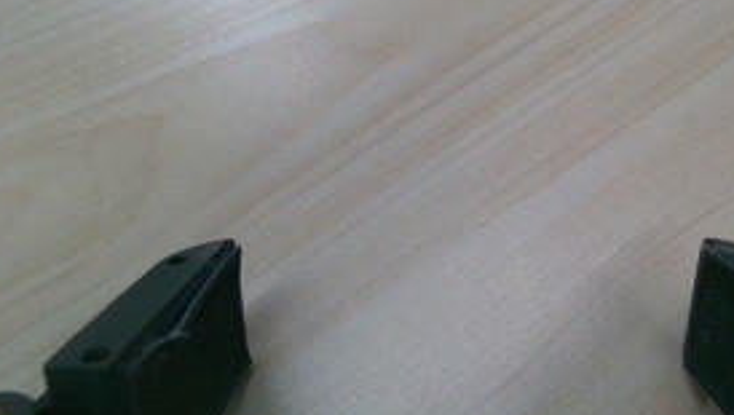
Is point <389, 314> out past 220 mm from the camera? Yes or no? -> no
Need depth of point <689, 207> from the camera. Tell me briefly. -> Looks like 119 mm.
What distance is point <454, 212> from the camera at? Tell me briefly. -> About 121 mm.
